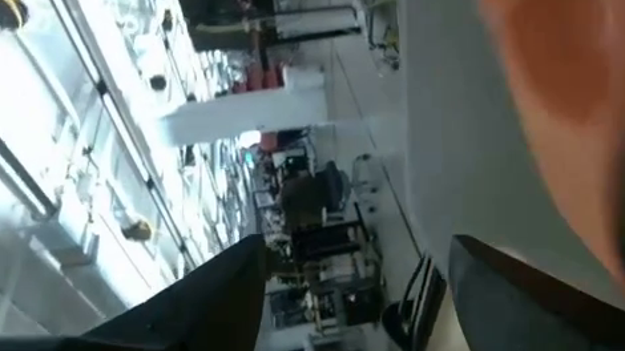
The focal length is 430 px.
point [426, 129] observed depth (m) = 0.2
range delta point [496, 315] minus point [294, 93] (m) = -4.7
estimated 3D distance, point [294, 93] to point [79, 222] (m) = 2.4
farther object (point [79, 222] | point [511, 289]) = point [79, 222]
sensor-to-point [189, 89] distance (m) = 4.5
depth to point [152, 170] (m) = 4.5
